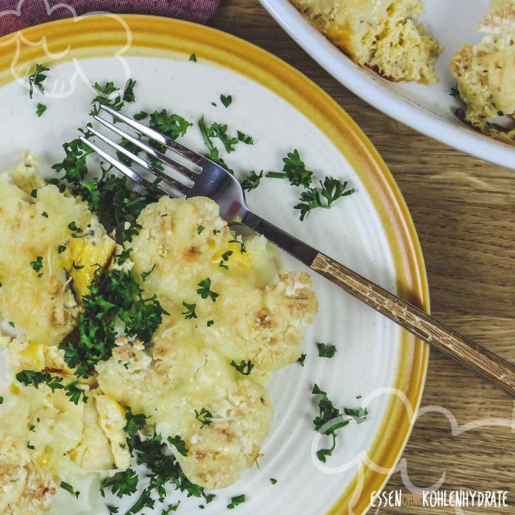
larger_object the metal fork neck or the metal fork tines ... the metal fork tines
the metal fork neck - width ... 7 mm
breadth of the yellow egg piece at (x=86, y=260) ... 17 mm
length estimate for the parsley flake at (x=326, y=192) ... 24 mm
